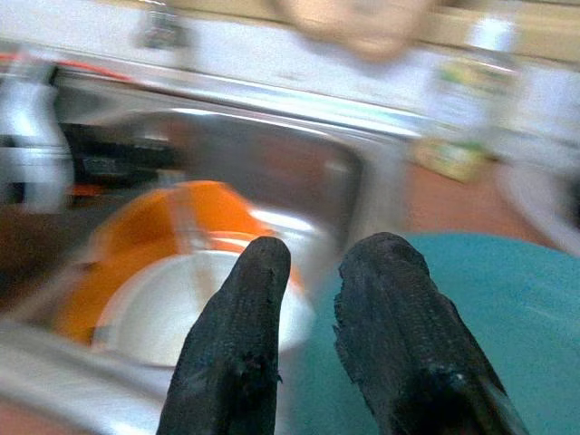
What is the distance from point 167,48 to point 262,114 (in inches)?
6.99

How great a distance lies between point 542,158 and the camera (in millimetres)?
416

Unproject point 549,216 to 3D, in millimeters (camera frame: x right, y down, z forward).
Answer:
(221, 2, 308)

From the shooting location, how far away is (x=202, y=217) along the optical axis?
45.8cm

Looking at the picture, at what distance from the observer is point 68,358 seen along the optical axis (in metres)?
0.182

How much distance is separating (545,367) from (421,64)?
407 mm

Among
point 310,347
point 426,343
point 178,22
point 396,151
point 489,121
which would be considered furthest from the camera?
point 178,22

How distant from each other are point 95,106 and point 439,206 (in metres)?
0.511

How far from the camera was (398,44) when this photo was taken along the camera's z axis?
18.43 inches

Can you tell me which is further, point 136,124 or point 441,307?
point 136,124

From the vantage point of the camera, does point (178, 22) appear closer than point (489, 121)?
No

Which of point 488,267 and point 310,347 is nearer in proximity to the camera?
point 310,347

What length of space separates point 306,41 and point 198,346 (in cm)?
53.0

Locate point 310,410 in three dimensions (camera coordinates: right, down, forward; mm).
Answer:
(8, 75, 139)

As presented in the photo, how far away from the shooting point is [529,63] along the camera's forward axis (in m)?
0.444

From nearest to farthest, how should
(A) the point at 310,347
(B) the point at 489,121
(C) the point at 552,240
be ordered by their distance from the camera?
(A) the point at 310,347 < (C) the point at 552,240 < (B) the point at 489,121

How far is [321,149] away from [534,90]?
274mm

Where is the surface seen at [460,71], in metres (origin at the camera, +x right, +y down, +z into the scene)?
(0.174, -0.144, 0.367)

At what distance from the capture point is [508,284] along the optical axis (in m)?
0.221

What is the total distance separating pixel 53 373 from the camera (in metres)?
0.175

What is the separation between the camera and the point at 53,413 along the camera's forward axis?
0.516 ft

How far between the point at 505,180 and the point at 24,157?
1.471ft

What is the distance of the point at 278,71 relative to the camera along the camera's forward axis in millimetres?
552
